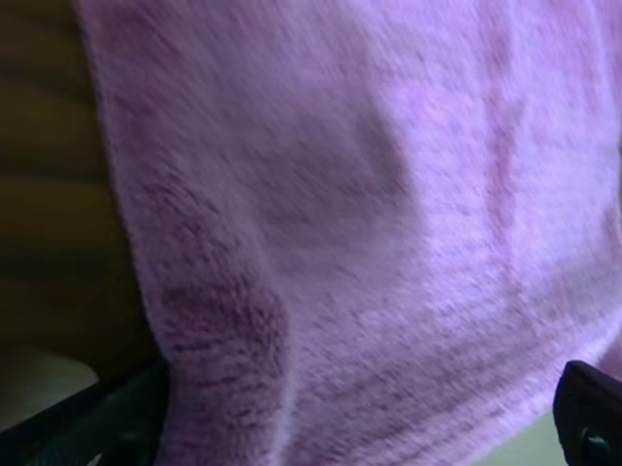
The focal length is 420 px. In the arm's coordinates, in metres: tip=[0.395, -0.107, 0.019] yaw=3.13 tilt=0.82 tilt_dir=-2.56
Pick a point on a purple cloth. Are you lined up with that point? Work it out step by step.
Purple cloth: at (366, 161)
Where the gripper would land if lowered vertically: (296, 355)
Error right in the picture ≈ 0.026 m
Error up in the picture ≈ 0.055 m
Picture right, in the arm's axes = (cos(yaw), sin(yaw)) = (cos(3.13), sin(3.13)) = (-1.000, 0.012)
Picture up, in the arm's axes = (-sin(yaw), cos(yaw)) = (-0.012, -1.000)
Move = error right * picture right + error up * picture up = 0.026 * (-1.000, 0.012) + 0.055 * (-0.012, -1.000) = (-0.027, -0.055) m
Goal = tip + move = (0.395, -0.107) + (-0.027, -0.055) = (0.368, -0.162) m
Length of the move = sqrt((-0.027)^2 + (-0.055)^2) = 0.061 m
Lined up (within 0.02 m)? 0.061 >= 0.02, so no
